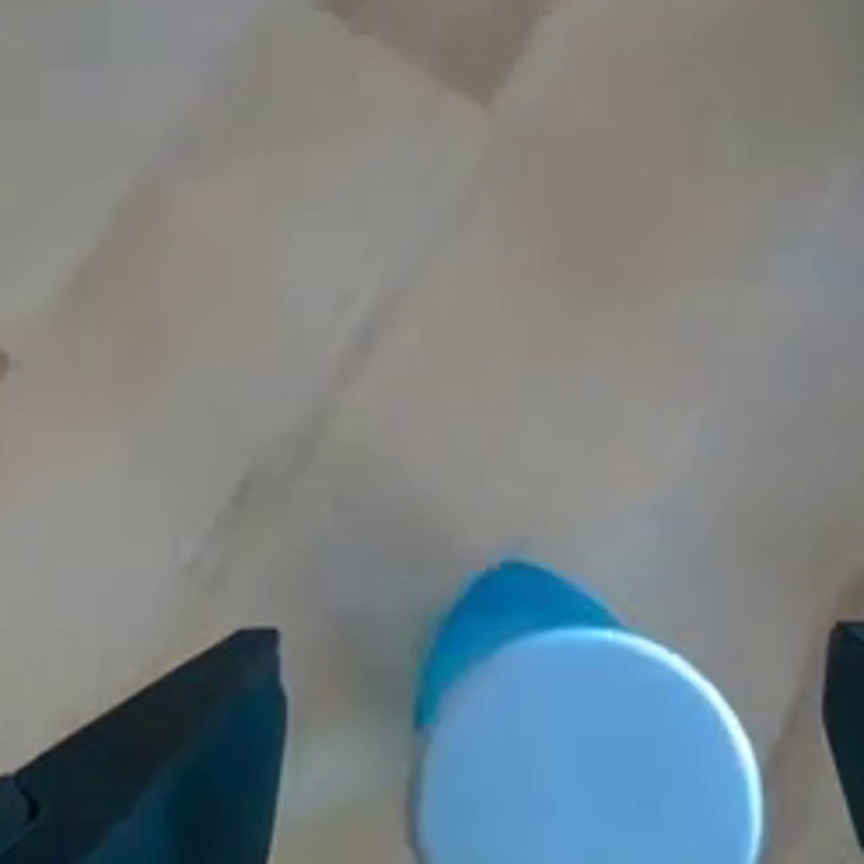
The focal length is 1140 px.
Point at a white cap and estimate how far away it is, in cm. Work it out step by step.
Location: (585, 806)
Opposite edges: (414, 813), (760, 813)
Apparent size = 760 - 414 = 346 px
Physical size ≈ 2.2 cm
Distance from the camera = focal length · physical size / apparent size = 1140 · 2.2 / 346 = 7.2 cm
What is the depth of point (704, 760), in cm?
7.1
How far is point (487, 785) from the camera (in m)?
0.07
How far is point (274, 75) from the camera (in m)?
0.17
